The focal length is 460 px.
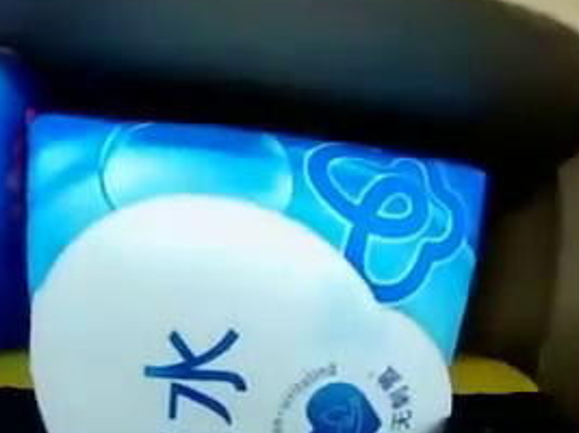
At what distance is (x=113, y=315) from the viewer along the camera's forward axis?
66mm

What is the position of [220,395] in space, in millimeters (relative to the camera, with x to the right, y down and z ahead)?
(-10, 29, 69)

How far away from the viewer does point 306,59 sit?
0.07 metres

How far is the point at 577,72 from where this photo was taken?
6.4 cm

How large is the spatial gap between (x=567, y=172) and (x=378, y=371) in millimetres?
61

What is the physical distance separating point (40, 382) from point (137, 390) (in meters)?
0.02

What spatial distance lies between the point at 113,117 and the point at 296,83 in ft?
0.11

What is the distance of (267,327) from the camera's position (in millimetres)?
71

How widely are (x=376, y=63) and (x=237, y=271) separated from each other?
40mm

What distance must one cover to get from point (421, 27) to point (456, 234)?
0.04m

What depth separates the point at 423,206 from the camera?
0.09 m

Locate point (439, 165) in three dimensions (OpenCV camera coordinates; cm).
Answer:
(3.0, -0.9, 8.6)

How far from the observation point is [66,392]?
65 mm

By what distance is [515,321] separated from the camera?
0.337 feet

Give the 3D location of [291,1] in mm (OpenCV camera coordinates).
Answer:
(1, -30, 58)

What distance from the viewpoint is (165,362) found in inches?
2.66

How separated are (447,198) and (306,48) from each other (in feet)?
0.13

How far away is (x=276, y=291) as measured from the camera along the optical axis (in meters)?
0.07
